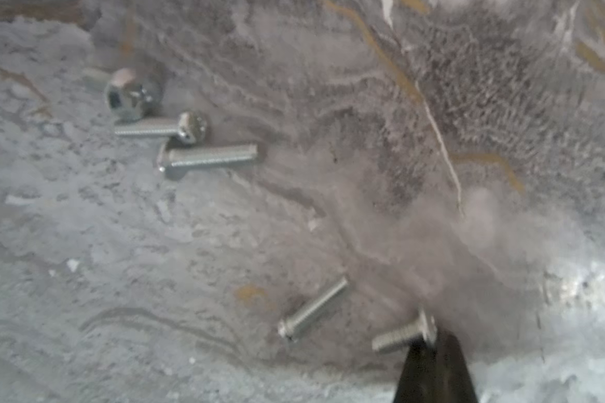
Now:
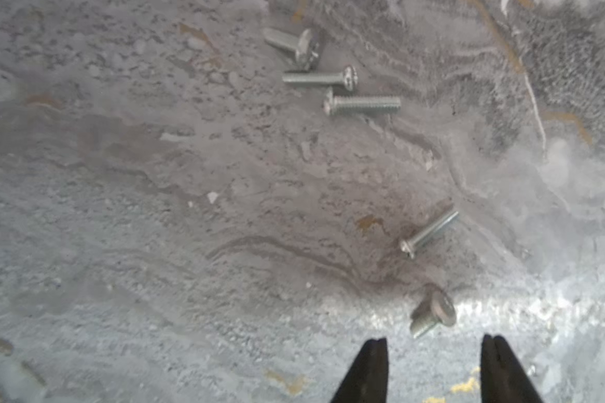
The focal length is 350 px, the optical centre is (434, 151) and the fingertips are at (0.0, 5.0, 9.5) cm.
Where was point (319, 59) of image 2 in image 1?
[158, 102]
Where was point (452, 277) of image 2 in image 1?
[357, 356]
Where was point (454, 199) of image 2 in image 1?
[348, 266]
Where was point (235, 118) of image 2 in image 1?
[79, 176]
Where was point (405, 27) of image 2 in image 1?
[260, 53]
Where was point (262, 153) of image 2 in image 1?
[116, 216]
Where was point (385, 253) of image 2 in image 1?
[273, 328]
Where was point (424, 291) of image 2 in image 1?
[325, 371]
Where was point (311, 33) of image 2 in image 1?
[131, 73]
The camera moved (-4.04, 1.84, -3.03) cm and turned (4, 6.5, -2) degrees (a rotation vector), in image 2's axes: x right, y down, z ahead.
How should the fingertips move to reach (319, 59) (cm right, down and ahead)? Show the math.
Same point in image 1: (158, 102)
Lens distortion: small
Corrected for the turn = (158, 102) rotated by (-4, -6.5, 2) degrees = (92, 112)
Parallax in x = 92 - 319 = -227 px
Pixels from centre = 92 - 434 = -342 px
Depth = (focal length × move right - pixels from centre × move ahead) / parallax = (350 × (-4.04) - (-342) × (-3.03)) / (-227) = (-1414 - 1036.26) / (-227) = -2450.26 / (-227) = 10.8 cm
Right of the camera = (x - centre x) × depth / focal length = (319 - 434) × 10.8 / 350 = -3.5 cm
Down from the camera = (y - centre y) × depth / focal length = (59 - 151) × 10.8 / 350 = -2.8 cm
Offset = (right, down, depth) - fingertips = (-3.5, -2.8, 10.8) - (0.0, 5.0, 9.5) = (-3.5, -7.8, 1.3) cm
If I closed now, would that point be between the fingertips? no
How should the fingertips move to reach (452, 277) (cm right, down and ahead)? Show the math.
Same point in image 1: (357, 356)
Lens distortion: small
Corrected for the turn = (357, 356) rotated by (-4, -6.5, 2) degrees = (301, 394)
Parallax in x = 301 - 452 = -151 px
Pixels from centre = 301 - 434 = -133 px
Depth = (focal length × move right - pixels from centre × move ahead) / parallax = (350 × (-4.04) - (-133) × (-3.03)) / (-151) = (-1414 - 402.99) / (-151) = -1816.99 / (-151) = 12.0 cm
Right of the camera ≈ 0.6 cm
Down from the camera ≈ 4.0 cm
Offset = (right, down, depth) - fingertips = (0.6, 4.0, 12.0) - (0.0, 5.0, 9.5) = (0.6, -1.0, 2.5) cm
If I closed now, would that point be between the fingertips? no
